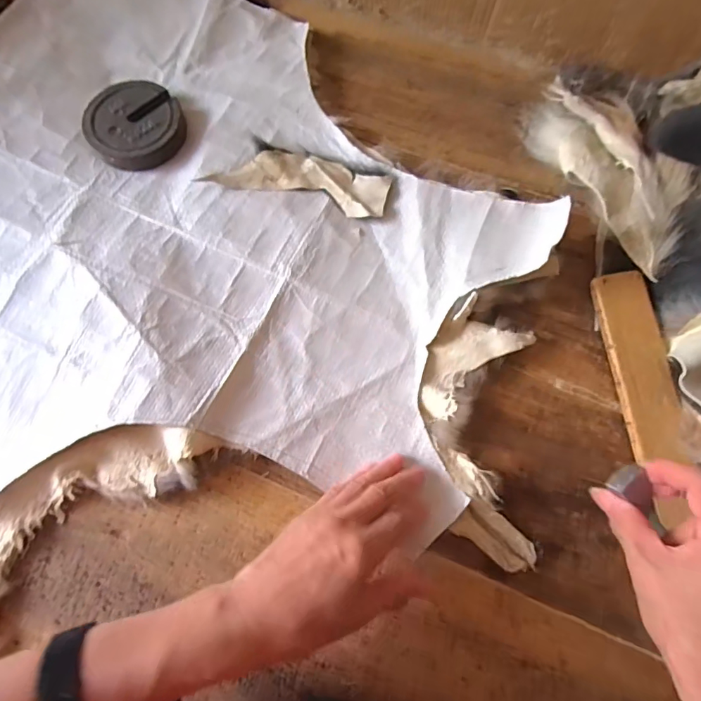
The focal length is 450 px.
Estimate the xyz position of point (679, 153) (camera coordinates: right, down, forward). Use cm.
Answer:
(29.2, -17.5, 40.2)

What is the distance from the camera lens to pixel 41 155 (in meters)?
0.453

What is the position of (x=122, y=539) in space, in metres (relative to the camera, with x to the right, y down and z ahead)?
(-0.187, 0.155, 0.371)

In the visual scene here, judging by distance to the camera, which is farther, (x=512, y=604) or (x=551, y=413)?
(x=551, y=413)

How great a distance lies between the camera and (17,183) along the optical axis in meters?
0.443

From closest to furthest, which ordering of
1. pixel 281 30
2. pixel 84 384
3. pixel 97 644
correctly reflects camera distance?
pixel 97 644 → pixel 84 384 → pixel 281 30

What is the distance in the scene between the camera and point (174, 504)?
0.377m

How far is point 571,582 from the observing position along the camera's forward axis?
36.6 centimetres

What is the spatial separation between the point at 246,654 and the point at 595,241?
0.451 metres

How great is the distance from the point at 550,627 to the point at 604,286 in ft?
0.949

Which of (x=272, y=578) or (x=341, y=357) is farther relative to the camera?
(x=341, y=357)

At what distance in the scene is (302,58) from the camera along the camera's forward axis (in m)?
0.483

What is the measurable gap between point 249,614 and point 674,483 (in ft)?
0.890

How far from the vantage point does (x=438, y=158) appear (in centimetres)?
46.9

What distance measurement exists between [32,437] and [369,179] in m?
0.373

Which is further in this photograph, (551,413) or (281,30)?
(281,30)

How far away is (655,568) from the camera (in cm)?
26.3

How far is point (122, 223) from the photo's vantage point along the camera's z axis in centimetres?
43.6

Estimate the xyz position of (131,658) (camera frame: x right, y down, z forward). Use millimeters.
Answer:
(-119, 167, 247)

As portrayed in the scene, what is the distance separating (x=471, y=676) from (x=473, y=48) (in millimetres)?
614

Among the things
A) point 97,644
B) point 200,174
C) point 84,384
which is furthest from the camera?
point 200,174

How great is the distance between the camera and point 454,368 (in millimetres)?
398

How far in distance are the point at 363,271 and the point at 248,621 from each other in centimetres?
29.3
